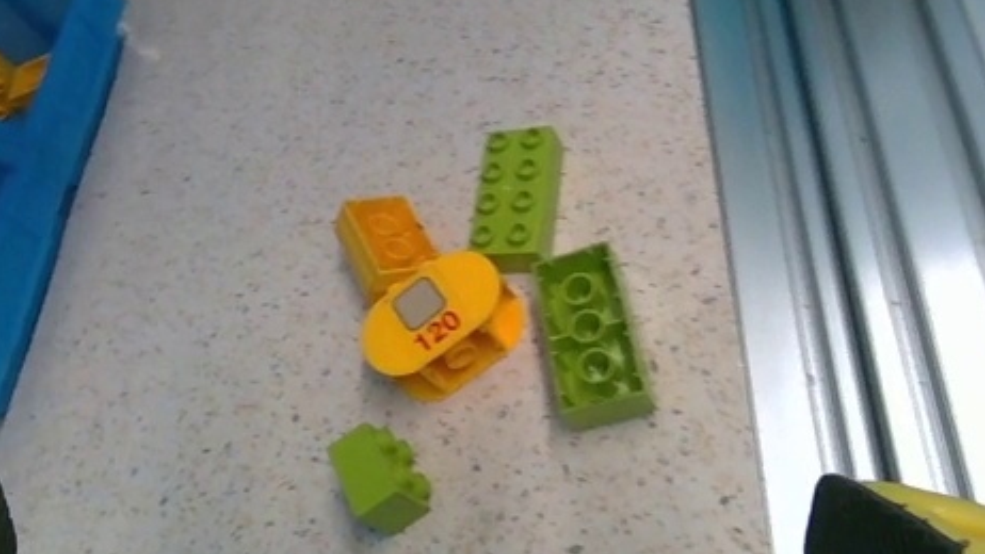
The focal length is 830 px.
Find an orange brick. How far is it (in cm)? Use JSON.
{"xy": [386, 231], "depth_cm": 36.9}
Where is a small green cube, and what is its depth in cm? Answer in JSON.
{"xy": [380, 478], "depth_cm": 30.5}
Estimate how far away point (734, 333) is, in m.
0.306
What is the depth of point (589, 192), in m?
0.364
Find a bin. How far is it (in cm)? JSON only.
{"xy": [37, 222], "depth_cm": 48.0}
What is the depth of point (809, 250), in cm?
31.2
